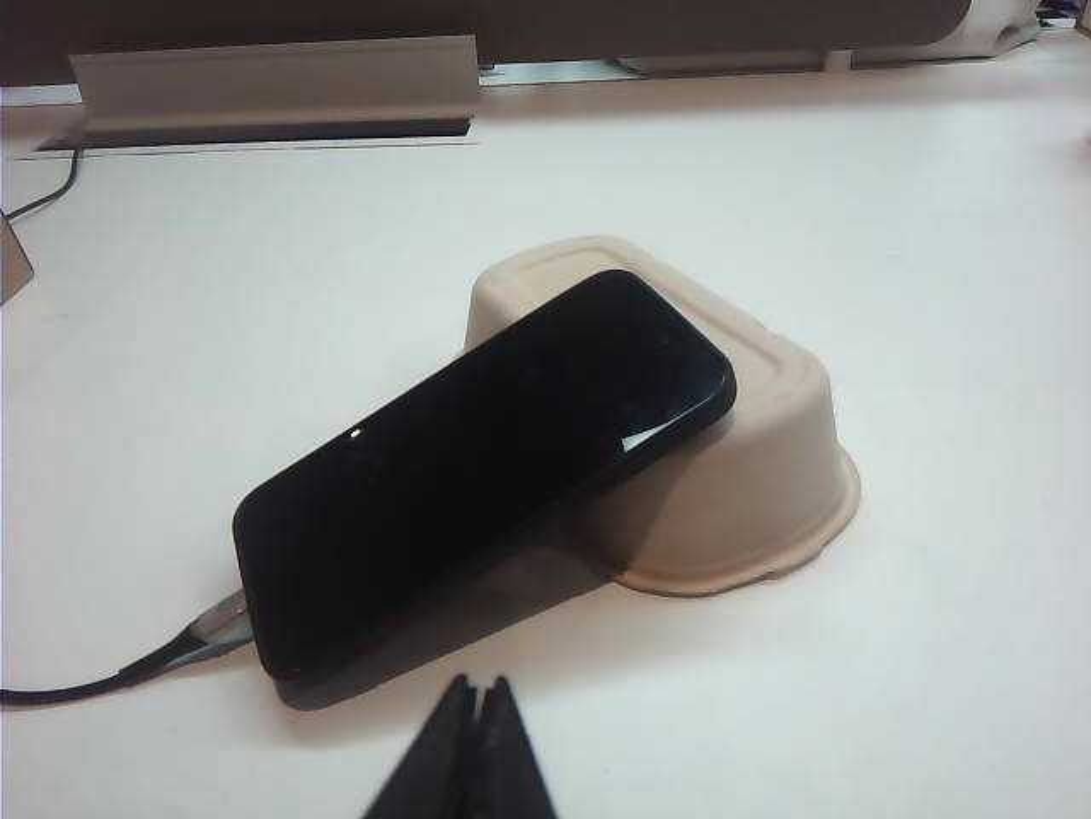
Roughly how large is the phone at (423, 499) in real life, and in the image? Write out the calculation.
Actual size ≈ 16.1 cm
Edges: (251, 612), (690, 325)
Apparent size = √((690 - 251)² + (612 - 325)²) = 524 px
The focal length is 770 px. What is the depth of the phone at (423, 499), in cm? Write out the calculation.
Distance = focal length × actual size / apparent size = 770 × 16.1 / 524 = 23.7 cm
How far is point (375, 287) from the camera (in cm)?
43.2
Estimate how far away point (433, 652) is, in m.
0.241
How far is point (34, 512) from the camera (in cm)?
30.1
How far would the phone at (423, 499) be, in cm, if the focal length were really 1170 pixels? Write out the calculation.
Distance = focal length × actual size / apparent size = 1170 × 16.1 / 524 = 35.9 cm
